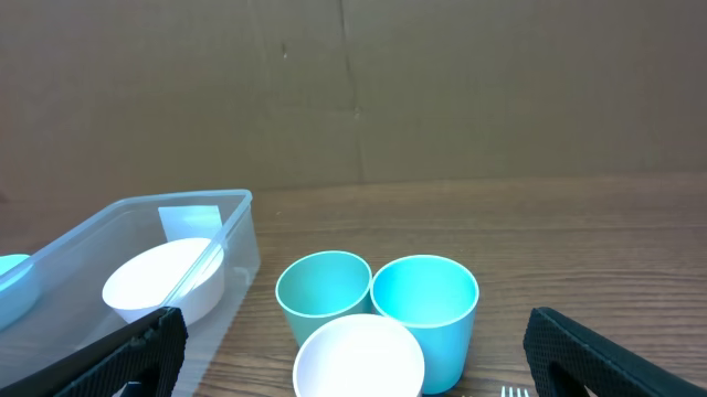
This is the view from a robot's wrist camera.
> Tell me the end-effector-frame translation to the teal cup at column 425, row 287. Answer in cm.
The hand-frame displacement from the fingertips to the teal cup at column 425, row 287 is 6.1 cm right, 11.9 cm down and 16.6 cm forward.
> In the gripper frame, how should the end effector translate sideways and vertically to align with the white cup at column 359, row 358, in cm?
The gripper should go 0.5 cm right and 11.3 cm down.
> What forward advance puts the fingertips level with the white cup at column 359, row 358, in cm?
Approx. 8.9 cm.
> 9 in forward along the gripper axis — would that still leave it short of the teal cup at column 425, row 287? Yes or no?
No
